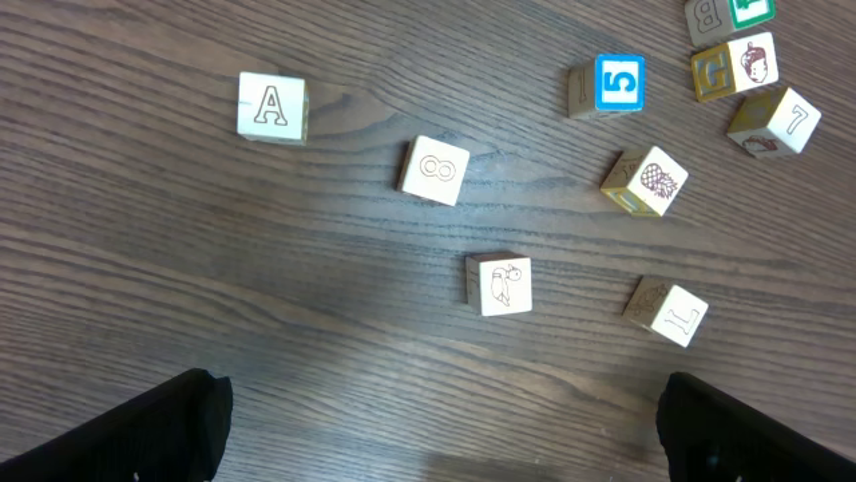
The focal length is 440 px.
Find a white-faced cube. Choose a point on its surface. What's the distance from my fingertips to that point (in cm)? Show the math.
Where the fingertips would meet: pixel (425, 396), depth ≈ 9.5 cm
White-faced cube: pixel (274, 95), depth ≈ 20.9 cm
Forward = object depth − fingertip depth = 20.9 − 9.5 = 11.4 cm
Right of the fingertips ≈ -7.4 cm
Down from the fingertips ≈ -10.4 cm
Distance = √(forward² + right² + down²) = √(11.4² + (-7.4)² + (-10.4)²) = 17.1 cm
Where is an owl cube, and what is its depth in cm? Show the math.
Pixel: (646, 180)
Edge pixels: (626, 209), (665, 153)
Apparent size = √((665 − 626)² + (209 − 153)²) = 68 px
True size ≈ 3.9 cm
Depth = focal length × true size / apparent size = 440 × 3.9 / 68 = 25.2 cm
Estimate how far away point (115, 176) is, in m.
0.226
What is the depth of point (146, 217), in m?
0.230
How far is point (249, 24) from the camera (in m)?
0.231
